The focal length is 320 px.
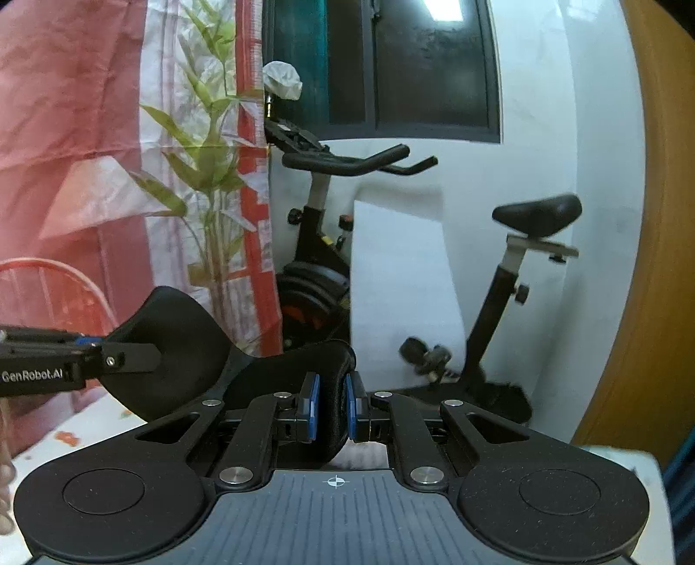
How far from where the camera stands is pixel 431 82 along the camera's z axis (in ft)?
3.337

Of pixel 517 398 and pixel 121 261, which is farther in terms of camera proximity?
pixel 517 398

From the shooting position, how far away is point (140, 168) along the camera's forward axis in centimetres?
51.3

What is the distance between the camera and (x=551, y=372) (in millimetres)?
929

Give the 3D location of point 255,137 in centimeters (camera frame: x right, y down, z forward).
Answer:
(-20.3, -44.6, 77.2)

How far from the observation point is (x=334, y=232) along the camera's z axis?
0.995 m

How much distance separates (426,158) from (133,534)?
108.8 cm

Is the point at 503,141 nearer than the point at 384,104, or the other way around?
the point at 503,141

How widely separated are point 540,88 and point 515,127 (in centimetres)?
18.9

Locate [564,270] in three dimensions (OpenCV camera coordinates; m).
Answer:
(0.818, -0.117, 0.918)

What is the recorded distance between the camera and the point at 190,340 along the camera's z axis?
8.26 inches

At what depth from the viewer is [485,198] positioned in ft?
3.203

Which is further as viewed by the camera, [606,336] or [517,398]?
[517,398]

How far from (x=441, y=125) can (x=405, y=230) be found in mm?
500

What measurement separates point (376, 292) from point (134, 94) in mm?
784

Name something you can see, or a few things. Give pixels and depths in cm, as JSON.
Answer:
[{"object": "black exercise bike", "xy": [330, 270], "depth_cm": 101.0}]

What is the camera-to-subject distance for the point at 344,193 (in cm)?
119.2

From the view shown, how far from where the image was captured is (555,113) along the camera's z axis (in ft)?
2.428
